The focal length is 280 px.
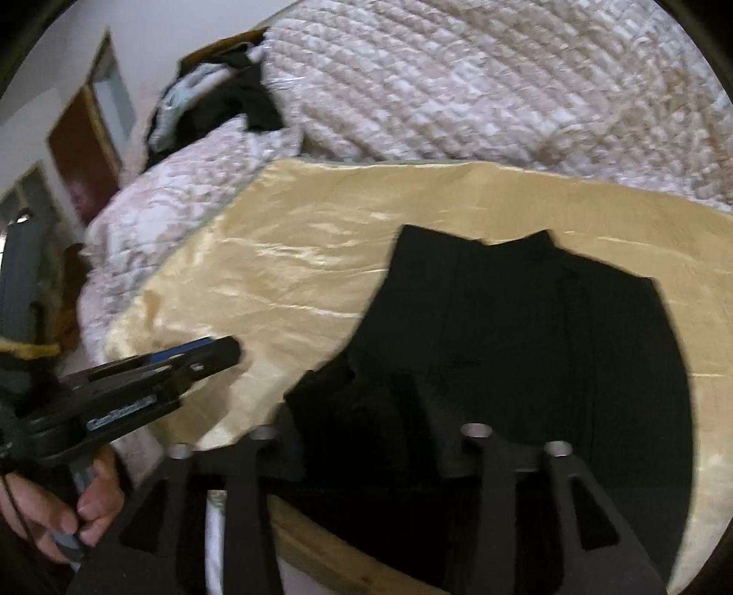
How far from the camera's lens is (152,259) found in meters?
0.32

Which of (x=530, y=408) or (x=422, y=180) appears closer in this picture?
(x=530, y=408)

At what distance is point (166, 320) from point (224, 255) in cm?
11.1

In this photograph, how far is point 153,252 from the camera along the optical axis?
0.32 meters

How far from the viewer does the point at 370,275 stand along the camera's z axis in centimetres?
23.0

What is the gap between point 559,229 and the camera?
0.21m

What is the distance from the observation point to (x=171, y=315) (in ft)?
0.86

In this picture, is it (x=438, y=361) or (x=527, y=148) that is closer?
(x=438, y=361)

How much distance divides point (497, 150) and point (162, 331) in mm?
511

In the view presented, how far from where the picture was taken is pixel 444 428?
8.1 centimetres

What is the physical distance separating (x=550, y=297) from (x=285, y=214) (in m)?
0.34

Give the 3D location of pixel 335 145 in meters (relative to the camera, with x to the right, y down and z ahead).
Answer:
(-0.056, -0.306, 0.471)

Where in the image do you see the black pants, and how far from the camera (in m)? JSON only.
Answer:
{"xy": [526, 347], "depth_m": 0.132}

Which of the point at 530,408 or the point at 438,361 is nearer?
the point at 530,408

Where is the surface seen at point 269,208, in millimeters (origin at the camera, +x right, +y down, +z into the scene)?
(-143, -148, 390)

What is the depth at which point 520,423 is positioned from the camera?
0.354ft

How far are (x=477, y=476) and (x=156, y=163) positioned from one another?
0.81 m

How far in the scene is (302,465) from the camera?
73 mm
